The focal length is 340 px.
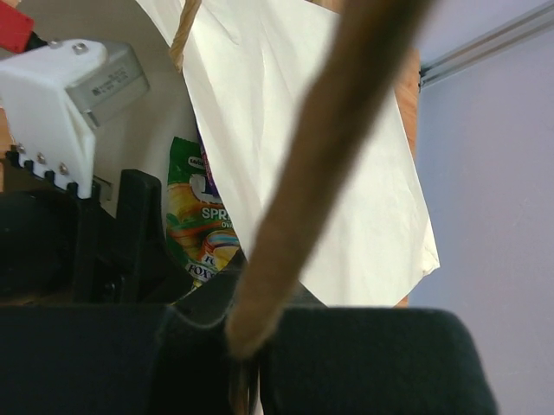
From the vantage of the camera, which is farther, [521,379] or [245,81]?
[521,379]

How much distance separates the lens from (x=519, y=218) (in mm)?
467

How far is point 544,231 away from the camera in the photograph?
438 millimetres

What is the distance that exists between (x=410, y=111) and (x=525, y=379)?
0.421 m

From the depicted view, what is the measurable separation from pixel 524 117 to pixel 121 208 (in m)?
0.580

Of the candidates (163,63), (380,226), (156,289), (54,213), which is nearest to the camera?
(54,213)

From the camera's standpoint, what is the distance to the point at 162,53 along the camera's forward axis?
324 millimetres

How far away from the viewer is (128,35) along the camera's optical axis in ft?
1.009

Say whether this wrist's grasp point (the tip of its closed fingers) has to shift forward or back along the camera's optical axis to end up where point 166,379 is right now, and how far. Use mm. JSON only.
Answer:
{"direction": "back", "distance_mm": 115}

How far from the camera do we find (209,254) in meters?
0.292

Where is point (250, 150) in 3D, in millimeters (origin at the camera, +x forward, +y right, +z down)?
(169, -12, -28)

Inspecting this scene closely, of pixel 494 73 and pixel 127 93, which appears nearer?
pixel 127 93

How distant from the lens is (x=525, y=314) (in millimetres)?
426

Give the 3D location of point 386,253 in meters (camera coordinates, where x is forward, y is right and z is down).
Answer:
(0.271, 0.090, 0.039)

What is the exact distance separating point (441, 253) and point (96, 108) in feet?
1.734

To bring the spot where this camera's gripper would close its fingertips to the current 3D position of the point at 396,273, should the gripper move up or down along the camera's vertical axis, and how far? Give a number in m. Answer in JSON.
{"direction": "down", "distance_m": 0.037}

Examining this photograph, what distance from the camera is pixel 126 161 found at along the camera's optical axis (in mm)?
292

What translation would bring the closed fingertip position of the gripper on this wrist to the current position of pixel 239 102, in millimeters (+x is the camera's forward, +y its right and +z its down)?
(19, -11, -71)

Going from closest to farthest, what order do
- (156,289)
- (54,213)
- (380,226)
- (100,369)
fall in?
(100,369) → (54,213) → (156,289) → (380,226)

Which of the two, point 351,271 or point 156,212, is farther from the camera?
point 351,271

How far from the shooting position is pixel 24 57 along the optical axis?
151 mm

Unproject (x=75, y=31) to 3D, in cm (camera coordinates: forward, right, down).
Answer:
(28.1, -16.8, -14.7)

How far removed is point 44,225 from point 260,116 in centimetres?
11.9

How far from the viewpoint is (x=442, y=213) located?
1.829 ft

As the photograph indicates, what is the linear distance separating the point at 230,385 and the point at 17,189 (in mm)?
181

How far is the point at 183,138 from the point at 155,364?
313 millimetres

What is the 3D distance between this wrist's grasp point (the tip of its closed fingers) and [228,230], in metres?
0.168
